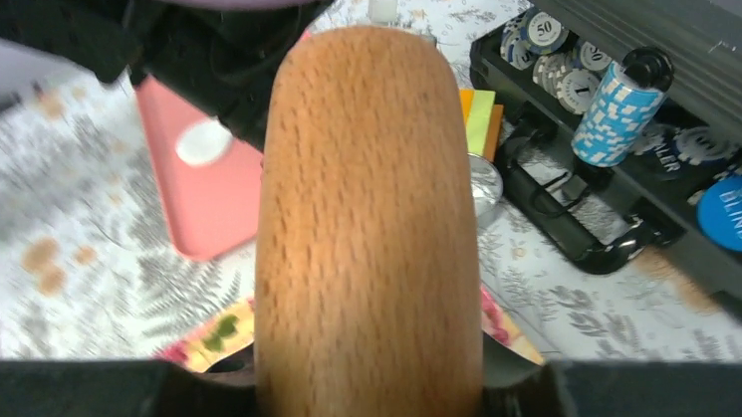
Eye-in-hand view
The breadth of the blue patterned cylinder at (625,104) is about 3.8 cm.
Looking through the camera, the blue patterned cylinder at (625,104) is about 27.0 cm away.
